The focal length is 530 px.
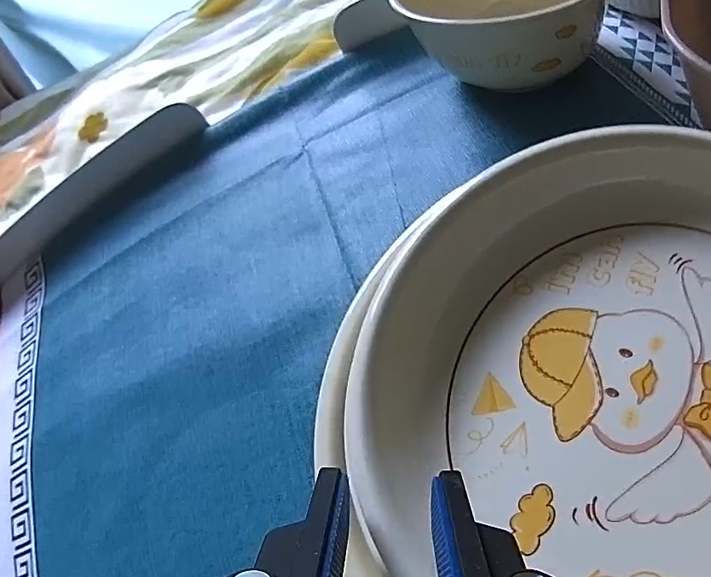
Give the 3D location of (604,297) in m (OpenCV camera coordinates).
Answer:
(0.075, 0.001, 0.146)

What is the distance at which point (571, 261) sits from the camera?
0.511ft

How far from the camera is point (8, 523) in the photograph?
245 mm

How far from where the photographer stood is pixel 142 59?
0.94 metres

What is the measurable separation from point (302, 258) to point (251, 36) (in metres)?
0.76

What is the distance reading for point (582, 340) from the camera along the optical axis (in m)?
0.14

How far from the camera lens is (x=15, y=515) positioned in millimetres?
245

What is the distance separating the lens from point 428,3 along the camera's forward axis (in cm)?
26.0

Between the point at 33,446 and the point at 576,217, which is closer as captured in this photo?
the point at 576,217

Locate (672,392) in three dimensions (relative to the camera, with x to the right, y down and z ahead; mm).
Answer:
(89, 27, 126)

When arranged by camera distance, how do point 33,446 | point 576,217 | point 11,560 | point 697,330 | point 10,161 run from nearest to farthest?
point 697,330 < point 576,217 < point 11,560 < point 33,446 < point 10,161

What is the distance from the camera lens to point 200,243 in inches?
11.48

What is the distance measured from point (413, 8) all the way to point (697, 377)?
22.3cm

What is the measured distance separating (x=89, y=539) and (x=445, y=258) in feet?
0.70

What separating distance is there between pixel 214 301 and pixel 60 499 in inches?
5.49

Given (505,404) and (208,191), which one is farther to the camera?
(208,191)

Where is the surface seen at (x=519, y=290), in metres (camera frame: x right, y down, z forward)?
(0.050, 0.000, 0.157)

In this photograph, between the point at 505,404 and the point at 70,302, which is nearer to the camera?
the point at 505,404

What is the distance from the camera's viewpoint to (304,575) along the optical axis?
0.07 meters

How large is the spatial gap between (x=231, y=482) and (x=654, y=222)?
187 mm

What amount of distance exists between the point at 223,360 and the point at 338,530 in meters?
0.16

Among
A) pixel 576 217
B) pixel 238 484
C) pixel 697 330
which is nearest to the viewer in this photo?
pixel 697 330

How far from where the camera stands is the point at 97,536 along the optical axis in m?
0.21
